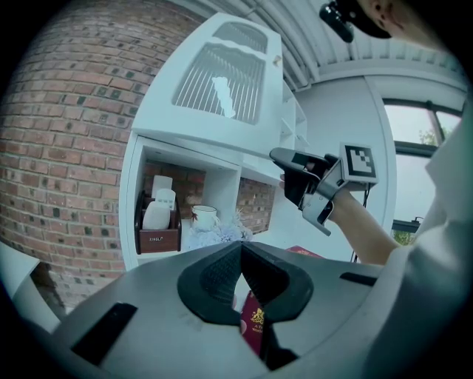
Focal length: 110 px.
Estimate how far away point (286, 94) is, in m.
0.611
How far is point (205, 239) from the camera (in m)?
0.178
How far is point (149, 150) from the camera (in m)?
0.204
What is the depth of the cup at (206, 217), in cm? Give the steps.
True span ≈ 7.4 cm
Opposite edges: (193, 217), (218, 217)
Span in the image = 218 − 193 = 25 px
Distance from the camera = focal length × true span ÷ span in the image = 110 × 7.4 ÷ 25 = 32.6 cm
